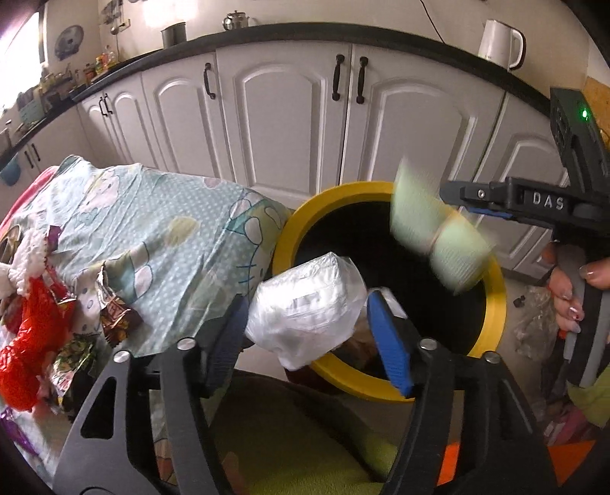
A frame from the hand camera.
Identify whichever of the point at (345, 322) and the point at (182, 275) lies farther from the camera.
The point at (182, 275).
What's the length of the vector from the point at (198, 334) to the point at (222, 265)?
Close to 9.2 cm.
What's the z-distance of the point at (360, 111) from the camera?
Estimated at 52.7 cm.
dist the point at (182, 275) to the point at (240, 402)?
They're about 13.8 cm apart.
So how far away from us is the point at (240, 402) in this picture?
Maybe 18.5 cm.
Of the point at (328, 311) and the point at (198, 334), which one is farther from the camera?
Farther: the point at (328, 311)
Less than 22 cm from the camera: is that where the point at (222, 265) is?
yes
How far do you reckon the point at (328, 311) is from the point at (345, 322)?
roughly 1.2 cm
